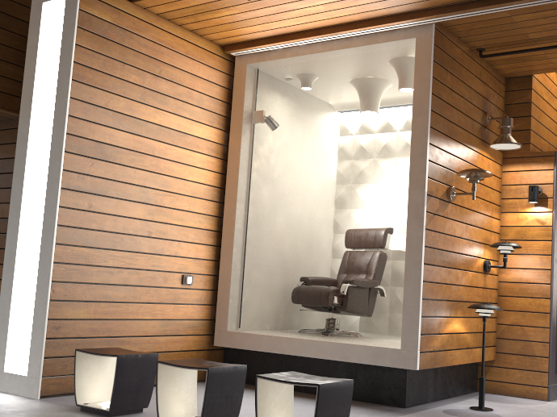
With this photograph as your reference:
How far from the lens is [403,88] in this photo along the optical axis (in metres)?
6.19

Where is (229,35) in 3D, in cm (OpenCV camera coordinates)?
(-43, -153, 636)

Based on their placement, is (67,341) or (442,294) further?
(442,294)

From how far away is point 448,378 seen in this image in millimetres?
6166

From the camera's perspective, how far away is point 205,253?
6455 mm

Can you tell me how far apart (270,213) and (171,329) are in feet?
5.02

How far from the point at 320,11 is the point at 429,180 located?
159 centimetres

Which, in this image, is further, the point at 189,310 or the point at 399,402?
the point at 189,310

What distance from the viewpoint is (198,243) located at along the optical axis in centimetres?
642

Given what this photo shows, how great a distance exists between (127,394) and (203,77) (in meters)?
3.02

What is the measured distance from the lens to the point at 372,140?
25.3 feet

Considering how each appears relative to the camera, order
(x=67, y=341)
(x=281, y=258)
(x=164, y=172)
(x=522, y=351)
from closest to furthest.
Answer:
(x=67, y=341), (x=164, y=172), (x=522, y=351), (x=281, y=258)

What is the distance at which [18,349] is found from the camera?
526cm

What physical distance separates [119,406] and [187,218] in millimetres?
2078

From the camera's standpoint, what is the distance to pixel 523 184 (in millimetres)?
6716

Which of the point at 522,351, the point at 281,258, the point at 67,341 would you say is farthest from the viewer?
the point at 281,258

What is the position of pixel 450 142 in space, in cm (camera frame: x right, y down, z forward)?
(142, -55, 584)

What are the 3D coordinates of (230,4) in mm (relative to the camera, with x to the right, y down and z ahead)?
(-374, -1604, 5676)

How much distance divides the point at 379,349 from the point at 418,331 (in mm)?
363

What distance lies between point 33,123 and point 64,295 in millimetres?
1334

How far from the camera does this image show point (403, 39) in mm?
5725

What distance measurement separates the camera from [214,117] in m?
6.57

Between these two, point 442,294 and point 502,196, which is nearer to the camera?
point 442,294
